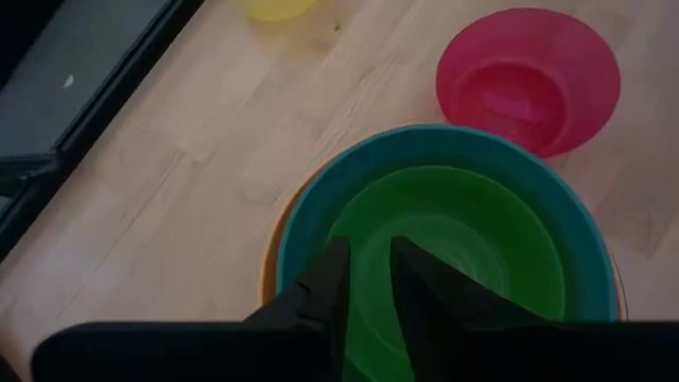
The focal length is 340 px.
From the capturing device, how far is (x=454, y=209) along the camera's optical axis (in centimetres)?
20.3

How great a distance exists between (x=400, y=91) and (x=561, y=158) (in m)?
0.141

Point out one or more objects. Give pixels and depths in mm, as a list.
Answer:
- lime bowl [451,246]: 204 mm

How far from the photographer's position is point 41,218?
35.2 cm

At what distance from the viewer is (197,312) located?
293 mm

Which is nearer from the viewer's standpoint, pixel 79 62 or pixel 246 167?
pixel 246 167

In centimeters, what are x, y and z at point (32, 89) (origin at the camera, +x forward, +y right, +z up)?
(145.9, -132.8, 44.9)

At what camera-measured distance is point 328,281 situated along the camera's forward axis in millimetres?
75

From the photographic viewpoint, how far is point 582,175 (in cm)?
25.8

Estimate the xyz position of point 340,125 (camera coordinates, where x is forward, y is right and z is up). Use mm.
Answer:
(310, -2, 62)

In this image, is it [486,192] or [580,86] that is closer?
[486,192]

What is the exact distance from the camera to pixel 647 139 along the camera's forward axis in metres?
0.256

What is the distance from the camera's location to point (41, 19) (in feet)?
5.011

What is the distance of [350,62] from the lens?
32.6 cm

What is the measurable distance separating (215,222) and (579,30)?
32.6 centimetres

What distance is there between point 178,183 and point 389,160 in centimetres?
23.0

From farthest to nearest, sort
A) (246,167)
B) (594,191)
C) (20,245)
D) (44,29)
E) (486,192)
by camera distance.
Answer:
(44,29) → (20,245) → (246,167) → (594,191) → (486,192)
